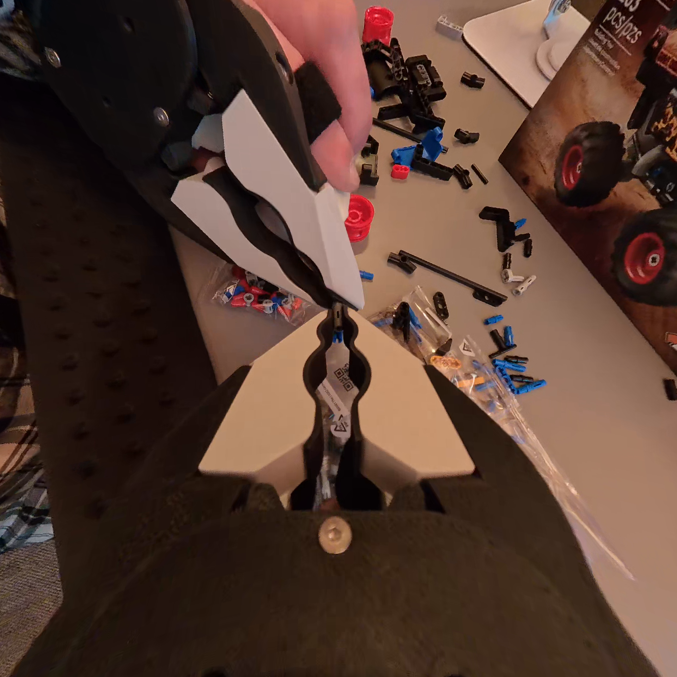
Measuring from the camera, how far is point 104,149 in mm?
123

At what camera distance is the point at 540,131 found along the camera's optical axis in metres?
0.23

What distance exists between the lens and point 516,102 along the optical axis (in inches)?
11.96

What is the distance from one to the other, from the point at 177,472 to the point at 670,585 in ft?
1.00

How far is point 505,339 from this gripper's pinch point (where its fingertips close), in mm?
147

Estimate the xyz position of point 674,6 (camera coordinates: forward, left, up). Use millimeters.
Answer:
(154, -182, 180)

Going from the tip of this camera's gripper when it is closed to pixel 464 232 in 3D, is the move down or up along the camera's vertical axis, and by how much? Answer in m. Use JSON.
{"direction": "up", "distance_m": 0.079}

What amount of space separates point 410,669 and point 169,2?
0.534 ft

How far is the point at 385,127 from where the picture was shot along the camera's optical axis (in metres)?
0.28

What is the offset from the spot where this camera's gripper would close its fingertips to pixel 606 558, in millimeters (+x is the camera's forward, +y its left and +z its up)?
(32, -174, -158)

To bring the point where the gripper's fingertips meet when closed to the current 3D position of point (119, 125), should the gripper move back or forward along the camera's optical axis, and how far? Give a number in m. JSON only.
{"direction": "back", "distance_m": 0.038}

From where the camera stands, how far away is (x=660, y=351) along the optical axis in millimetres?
227

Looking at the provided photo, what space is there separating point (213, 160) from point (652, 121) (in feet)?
0.87

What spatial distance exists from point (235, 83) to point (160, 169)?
0.176 ft

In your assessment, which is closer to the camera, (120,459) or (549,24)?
(120,459)

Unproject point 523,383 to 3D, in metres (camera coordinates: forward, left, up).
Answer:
(0.214, -0.140, -0.034)

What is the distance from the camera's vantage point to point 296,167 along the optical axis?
0.11 m

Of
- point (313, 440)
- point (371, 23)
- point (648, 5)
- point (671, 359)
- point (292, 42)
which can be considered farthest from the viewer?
point (371, 23)

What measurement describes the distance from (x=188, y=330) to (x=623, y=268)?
334mm

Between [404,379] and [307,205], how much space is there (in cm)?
8.2

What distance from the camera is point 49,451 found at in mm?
162

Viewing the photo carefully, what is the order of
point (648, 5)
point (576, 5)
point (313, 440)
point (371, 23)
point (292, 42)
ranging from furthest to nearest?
point (576, 5) → point (371, 23) → point (648, 5) → point (292, 42) → point (313, 440)

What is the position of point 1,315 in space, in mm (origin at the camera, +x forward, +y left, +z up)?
(191, 227, 16)

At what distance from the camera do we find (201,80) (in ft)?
0.34

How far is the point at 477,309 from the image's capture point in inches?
9.05

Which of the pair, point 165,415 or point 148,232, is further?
point 148,232

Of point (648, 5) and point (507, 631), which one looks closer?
point (507, 631)
